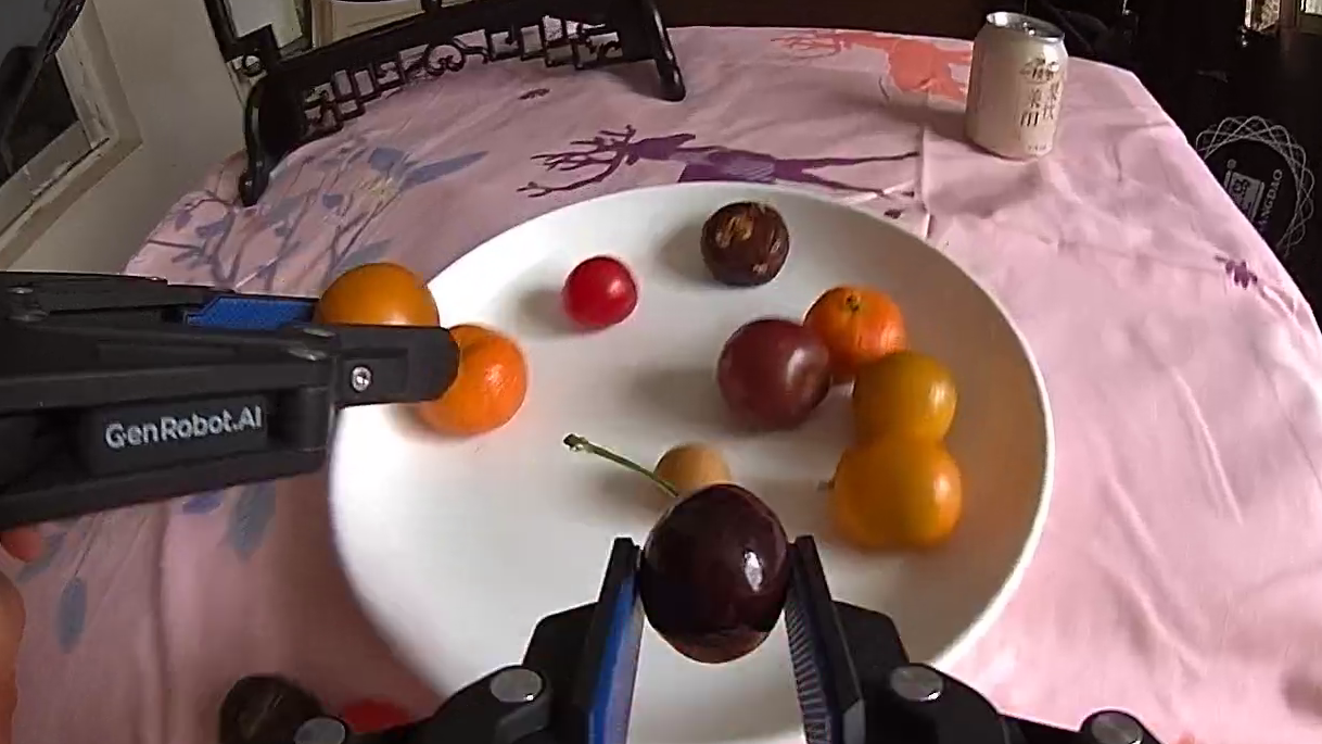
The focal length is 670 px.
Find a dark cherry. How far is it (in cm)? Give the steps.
Pixel: (715, 571)
Edges: (662, 634), (771, 512)
Size in the image = sqrt((771 - 662)^2 + (634 - 512)^2) = 164 px
True size ≈ 2.8 cm
Depth = focal length * true size / size in the image = 670 * 2.8 / 164 = 11.4 cm
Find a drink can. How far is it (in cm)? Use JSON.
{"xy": [1015, 85], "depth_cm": 35.9}
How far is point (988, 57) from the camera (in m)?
0.364
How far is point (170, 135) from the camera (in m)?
0.963
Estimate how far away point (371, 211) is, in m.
0.394
